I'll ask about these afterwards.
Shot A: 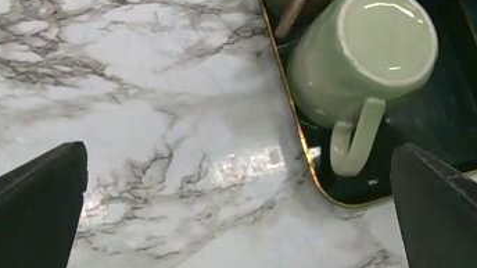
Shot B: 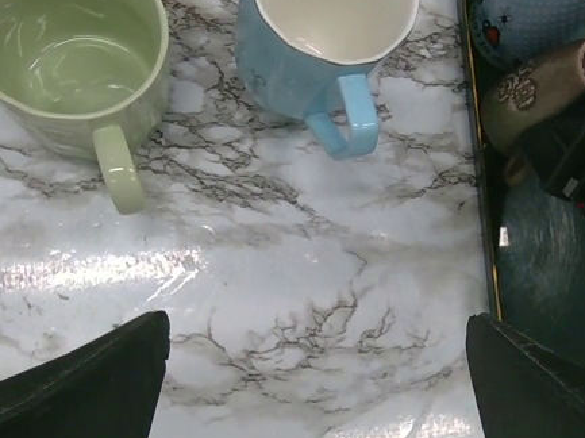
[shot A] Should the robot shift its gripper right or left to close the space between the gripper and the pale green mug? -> right
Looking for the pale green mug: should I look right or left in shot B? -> left
